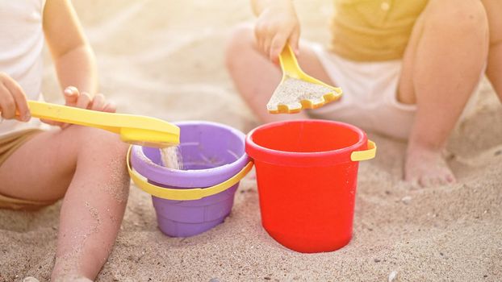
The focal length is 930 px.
Q1. Measure how far the purple plastic bucket at pixel x=198, y=172 and the red plastic bucket at pixel x=307, y=181 are from each other. No need to be exact.
A1. Roughly 14cm.

Q2. Under 57cm from the camera, the plastic sand toy at pixel x=112, y=123? Yes or no?
A2. no

Q3. Let me know whether the red plastic bucket at pixel x=307, y=181 is farther from the camera than 300cm. Yes or no?
A3. no

Q4. Tell me the distance between the point at x=348, y=164 and the plastic sand toy at pixel x=112, y=123. No need to be exact.
A4. I get 30cm.

Q5. How far back from the lens is the purple plastic bucket at pixel x=198, y=172? No need to be exact.
A5. Looks like 118cm.

